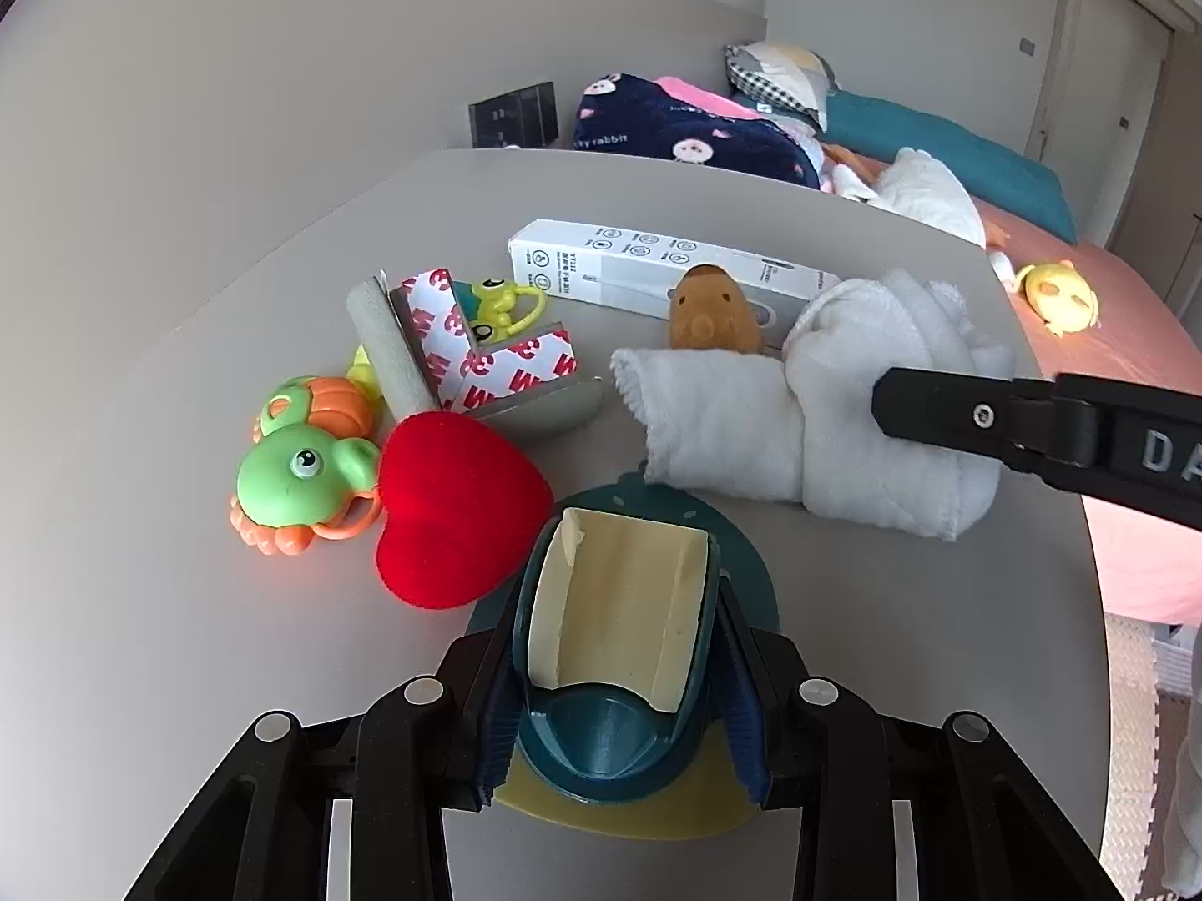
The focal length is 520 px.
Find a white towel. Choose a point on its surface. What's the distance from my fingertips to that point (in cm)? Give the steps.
Where the fingertips would meet: pixel (624, 614), depth ≈ 13.1 cm
White towel: pixel (722, 417), depth ≈ 13.2 cm
Ahead = object depth - fingertip depth = 13.2 - 13.1 = 0.1 cm
Right of the fingertips ≈ 2.5 cm
Down from the fingertips ≈ -5.1 cm
Total distance = √(ahead² + right² + down²) = √(0.1² + 2.5² + (-5.1)²) = 5.7 cm
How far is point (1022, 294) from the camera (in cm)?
84.3
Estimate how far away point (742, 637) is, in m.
0.087
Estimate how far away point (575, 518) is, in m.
0.090
